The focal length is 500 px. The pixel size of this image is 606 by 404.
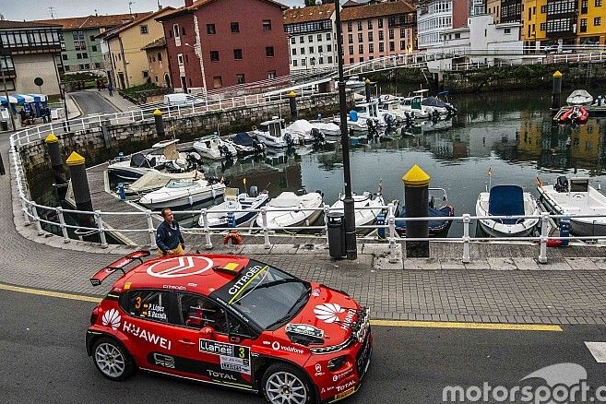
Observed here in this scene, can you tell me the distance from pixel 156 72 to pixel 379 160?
45.3m

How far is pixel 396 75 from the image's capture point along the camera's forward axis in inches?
3061

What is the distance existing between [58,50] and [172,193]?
168 ft

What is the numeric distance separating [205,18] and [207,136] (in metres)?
19.1

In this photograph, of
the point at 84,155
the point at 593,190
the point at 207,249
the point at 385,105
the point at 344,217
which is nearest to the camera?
the point at 344,217

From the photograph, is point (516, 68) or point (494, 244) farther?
point (516, 68)

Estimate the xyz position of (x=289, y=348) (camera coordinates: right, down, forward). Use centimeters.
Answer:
(-18, 185, 638)

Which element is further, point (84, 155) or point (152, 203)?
point (84, 155)

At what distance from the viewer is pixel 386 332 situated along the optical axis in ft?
27.5

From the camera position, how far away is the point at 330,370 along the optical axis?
6.31 meters

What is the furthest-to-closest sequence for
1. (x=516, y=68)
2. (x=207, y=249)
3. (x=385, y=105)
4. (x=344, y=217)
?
1. (x=516, y=68)
2. (x=385, y=105)
3. (x=207, y=249)
4. (x=344, y=217)

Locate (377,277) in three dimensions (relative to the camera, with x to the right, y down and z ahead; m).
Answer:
(1.57, 1.58, 10.61)

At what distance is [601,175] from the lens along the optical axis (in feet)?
96.2

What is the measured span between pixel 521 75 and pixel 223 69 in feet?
126

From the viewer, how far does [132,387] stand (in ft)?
24.2

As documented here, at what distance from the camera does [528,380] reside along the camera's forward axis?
6988 millimetres

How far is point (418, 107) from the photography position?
52584 millimetres

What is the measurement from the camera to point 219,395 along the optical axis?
7.06 meters

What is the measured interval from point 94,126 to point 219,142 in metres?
10.2

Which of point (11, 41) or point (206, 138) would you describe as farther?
point (11, 41)

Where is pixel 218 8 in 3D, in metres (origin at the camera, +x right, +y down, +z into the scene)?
(-9.43, -21.47, 55.11)

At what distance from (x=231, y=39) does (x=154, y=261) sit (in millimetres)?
52202

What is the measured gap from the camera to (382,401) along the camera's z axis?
6722 mm
